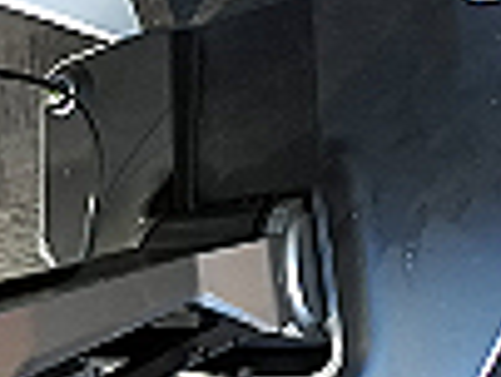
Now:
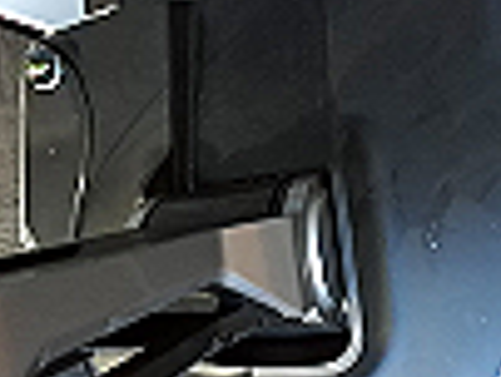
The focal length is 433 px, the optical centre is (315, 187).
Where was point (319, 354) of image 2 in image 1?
[302, 366]
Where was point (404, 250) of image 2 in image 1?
[382, 268]
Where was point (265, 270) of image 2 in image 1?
[240, 291]
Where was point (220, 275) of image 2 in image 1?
[197, 296]
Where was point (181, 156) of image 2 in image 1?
[182, 176]
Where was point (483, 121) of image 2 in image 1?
[457, 145]
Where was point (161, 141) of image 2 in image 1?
[164, 163]
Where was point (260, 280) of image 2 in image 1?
[236, 300]
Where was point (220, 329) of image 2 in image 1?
[198, 344]
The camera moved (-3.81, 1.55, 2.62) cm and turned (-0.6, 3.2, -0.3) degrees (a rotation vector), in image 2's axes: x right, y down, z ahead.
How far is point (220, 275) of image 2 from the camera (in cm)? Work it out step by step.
In image 1: (197, 296)
Lens distortion: small
With the camera's turn undone = (197, 296) rotated by (0.6, -3.2, 0.3) degrees = (170, 292)
Parallax in x = 170 - 220 = -50 px
Pixels from centre = 170 - 315 = -145 px
Depth = (focal length × move right - pixels from centre × move ahead) / parallax = (433 × (-3.81) - (-145) × 2.62) / (-50) = (-1649.73 - (-379.9)) / (-50) = -1269.83 / (-50) = 25.4 cm
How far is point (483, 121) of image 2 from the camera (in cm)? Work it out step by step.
In image 1: (457, 145)
Lens distortion: small
With the camera's turn undone = (457, 145) rotated by (0.6, -3.2, 0.3) degrees = (431, 142)
Parallax in x = 431 - 483 = -52 px
Pixels from centre = 431 - 315 = 116 px
Depth = (focal length × move right - pixels from centre × move ahead) / parallax = (433 × (-3.81) - 116 × 2.62) / (-52) = (-1649.73 - 303.92) / (-52) = -1953.65 / (-52) = 37.6 cm
